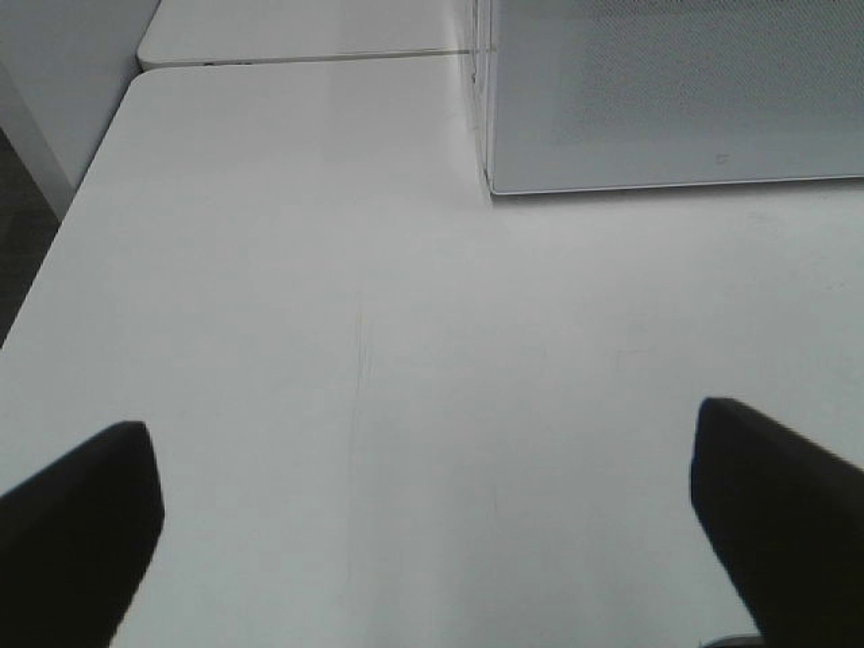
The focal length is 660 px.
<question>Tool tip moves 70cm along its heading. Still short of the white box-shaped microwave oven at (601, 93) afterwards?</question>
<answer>no</answer>
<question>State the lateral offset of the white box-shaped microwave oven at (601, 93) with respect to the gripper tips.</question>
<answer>Just about 12.3cm right.</answer>
